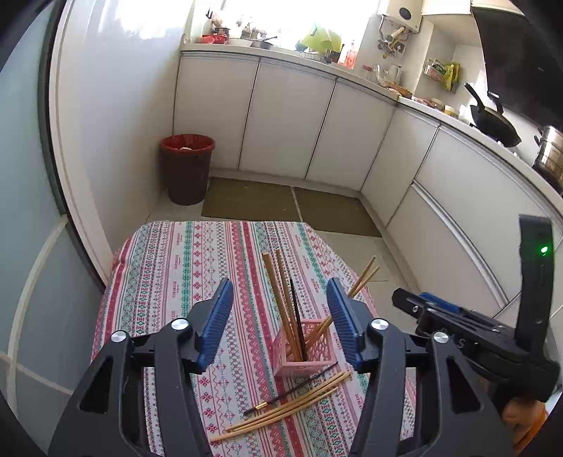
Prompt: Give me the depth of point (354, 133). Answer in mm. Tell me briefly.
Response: The distance from the camera to point (354, 133) is 1128 mm.

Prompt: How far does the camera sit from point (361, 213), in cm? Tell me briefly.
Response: Point (361, 213) sits 134.0 cm from the camera.

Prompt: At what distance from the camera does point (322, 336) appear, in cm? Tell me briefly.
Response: Relative to the camera, point (322, 336) sits at a depth of 31.5 cm.

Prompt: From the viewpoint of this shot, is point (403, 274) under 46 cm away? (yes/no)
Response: no

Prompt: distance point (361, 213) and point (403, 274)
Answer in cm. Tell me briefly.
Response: Point (403, 274) lies at a distance from point (361, 213) of about 50.3 cm.

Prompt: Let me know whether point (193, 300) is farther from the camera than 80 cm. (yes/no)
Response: no

